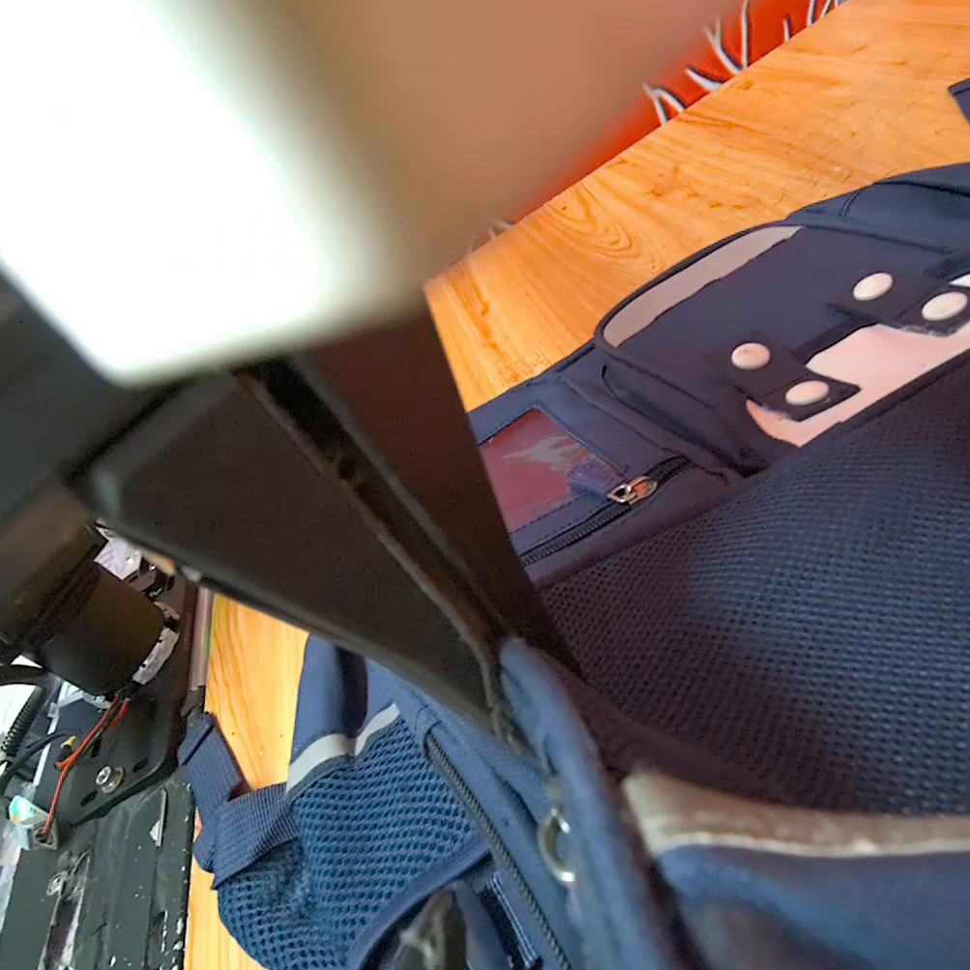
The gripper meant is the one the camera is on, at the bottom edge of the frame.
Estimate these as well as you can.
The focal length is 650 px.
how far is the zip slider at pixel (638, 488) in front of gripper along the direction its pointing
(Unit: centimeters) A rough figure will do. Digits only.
15

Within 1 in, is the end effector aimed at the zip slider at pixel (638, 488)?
no

